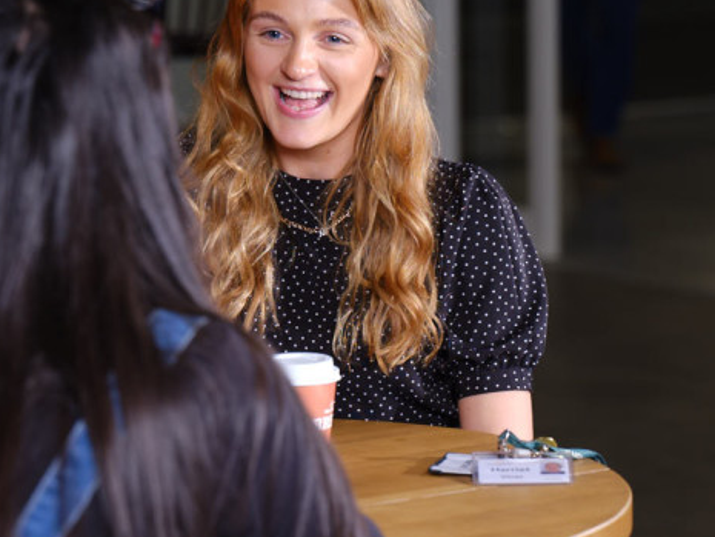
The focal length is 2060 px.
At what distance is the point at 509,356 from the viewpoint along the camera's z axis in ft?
7.41

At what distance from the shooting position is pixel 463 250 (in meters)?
2.25

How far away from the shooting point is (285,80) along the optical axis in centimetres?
227

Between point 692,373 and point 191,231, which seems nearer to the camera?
point 191,231

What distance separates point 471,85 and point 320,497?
17.2 ft

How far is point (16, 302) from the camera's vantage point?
139 cm

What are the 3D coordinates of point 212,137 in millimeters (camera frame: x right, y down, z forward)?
(-164, -149, 2360)

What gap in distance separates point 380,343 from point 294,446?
0.80m

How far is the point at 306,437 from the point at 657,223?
17.4 feet

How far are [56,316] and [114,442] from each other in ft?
0.36

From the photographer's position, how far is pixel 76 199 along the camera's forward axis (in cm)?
140

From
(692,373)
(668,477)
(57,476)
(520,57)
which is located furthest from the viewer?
(520,57)

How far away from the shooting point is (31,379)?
4.53 feet

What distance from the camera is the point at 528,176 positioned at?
6.38 meters

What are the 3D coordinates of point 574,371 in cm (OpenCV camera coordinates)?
(52, 25, 490)

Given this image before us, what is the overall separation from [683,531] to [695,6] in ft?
31.7

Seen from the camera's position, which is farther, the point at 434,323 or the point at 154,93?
the point at 434,323

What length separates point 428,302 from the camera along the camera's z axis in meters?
2.23

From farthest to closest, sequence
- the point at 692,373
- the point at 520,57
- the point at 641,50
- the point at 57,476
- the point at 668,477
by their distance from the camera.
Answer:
the point at 641,50
the point at 520,57
the point at 692,373
the point at 668,477
the point at 57,476

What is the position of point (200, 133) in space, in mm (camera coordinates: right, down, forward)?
(-178, -154, 2355)

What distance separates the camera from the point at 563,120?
27.9ft

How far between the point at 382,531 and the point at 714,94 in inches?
319

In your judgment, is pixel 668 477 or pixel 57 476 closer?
pixel 57 476
